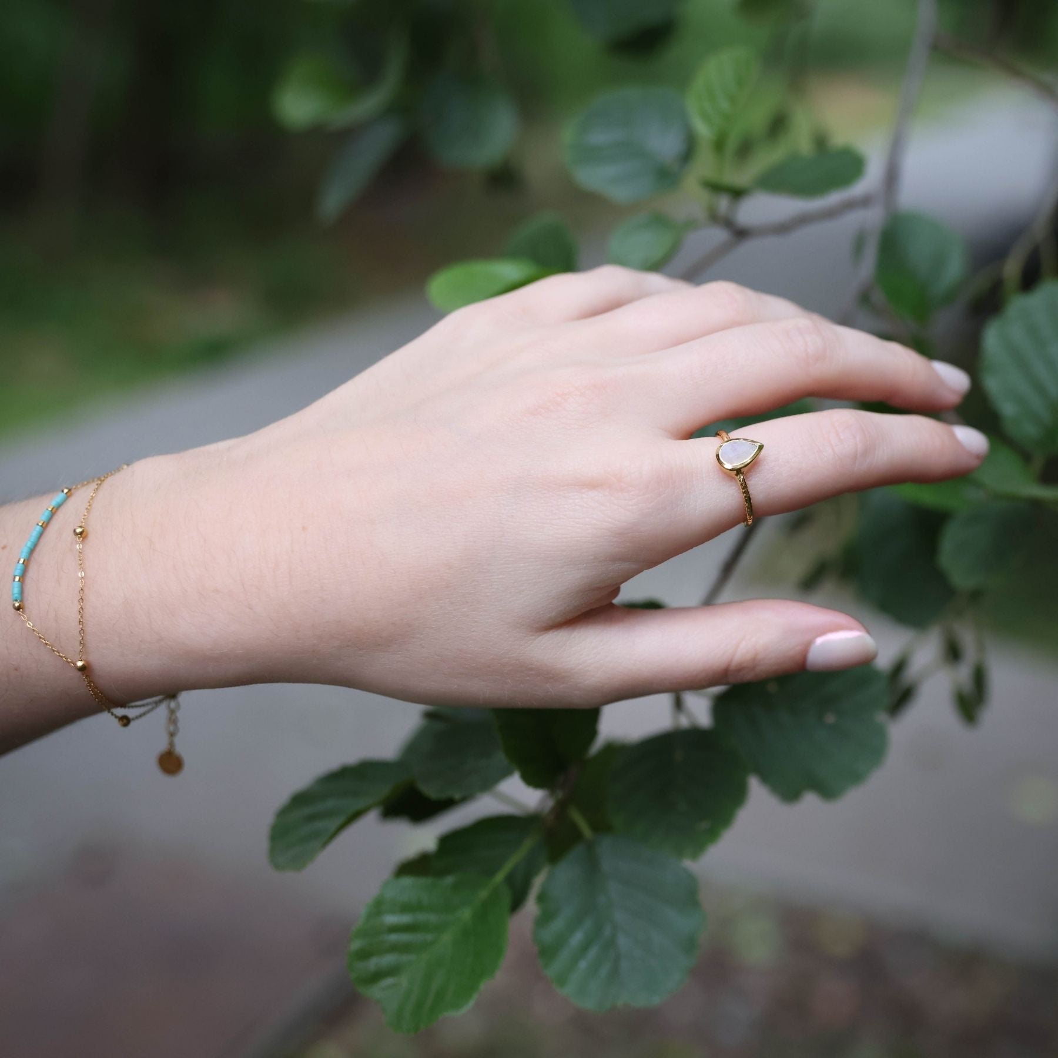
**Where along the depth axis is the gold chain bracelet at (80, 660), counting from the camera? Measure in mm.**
296 mm

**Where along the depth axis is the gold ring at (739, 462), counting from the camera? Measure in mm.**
269 mm

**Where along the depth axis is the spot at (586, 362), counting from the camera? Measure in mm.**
291 mm

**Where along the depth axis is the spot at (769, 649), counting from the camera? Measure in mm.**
271 mm

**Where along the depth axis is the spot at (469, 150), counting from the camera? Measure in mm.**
404 mm

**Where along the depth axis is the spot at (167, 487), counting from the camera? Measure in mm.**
304 mm

